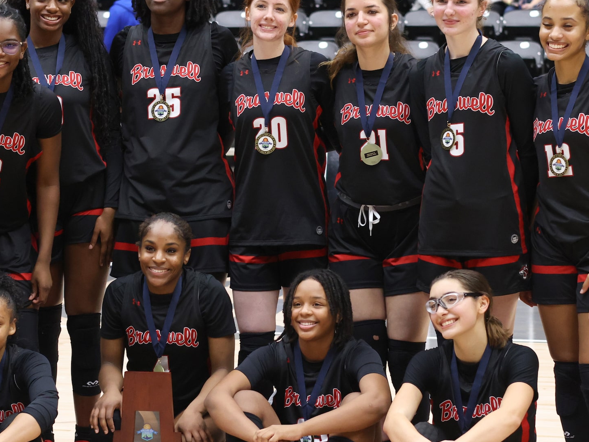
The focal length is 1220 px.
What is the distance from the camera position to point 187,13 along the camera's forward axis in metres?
4.42

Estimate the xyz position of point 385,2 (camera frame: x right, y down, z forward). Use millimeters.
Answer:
(301, -720, 4071)

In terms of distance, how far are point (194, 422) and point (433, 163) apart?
1138mm

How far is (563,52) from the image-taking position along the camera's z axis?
379 centimetres

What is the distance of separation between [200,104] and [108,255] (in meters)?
0.67

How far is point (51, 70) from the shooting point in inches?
173

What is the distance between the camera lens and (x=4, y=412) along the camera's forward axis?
389 cm

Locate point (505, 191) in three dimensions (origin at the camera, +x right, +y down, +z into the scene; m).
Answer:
(0.66, -0.09, 3.88)

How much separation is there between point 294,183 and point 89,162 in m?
0.80

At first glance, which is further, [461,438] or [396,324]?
[396,324]

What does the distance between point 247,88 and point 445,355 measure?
1.16 m

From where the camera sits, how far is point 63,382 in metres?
6.06

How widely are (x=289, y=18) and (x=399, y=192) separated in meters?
0.71

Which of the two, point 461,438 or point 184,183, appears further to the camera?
point 184,183

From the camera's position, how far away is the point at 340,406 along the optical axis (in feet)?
12.5

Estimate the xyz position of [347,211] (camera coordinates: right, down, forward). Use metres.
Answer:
(0.18, -0.03, 4.18)

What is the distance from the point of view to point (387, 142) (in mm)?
4082

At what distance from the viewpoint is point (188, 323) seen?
4085mm

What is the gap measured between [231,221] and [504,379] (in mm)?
1138

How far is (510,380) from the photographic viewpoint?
12.0 ft
